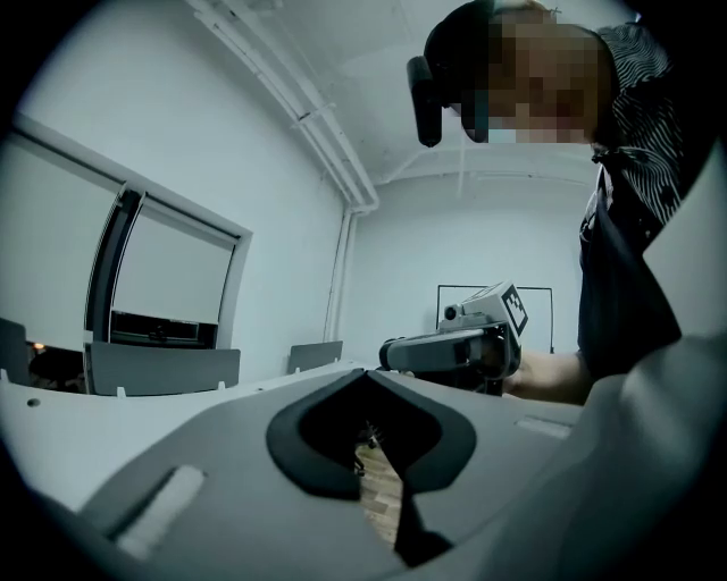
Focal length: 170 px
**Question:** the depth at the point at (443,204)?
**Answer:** ~83.1 in

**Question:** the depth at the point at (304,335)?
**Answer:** ~63.2 in

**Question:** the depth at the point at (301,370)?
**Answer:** ~54.6 in

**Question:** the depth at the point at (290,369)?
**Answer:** ~50.3 in

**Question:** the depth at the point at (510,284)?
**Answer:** ~7.2 in

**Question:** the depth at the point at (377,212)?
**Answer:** ~95.3 in

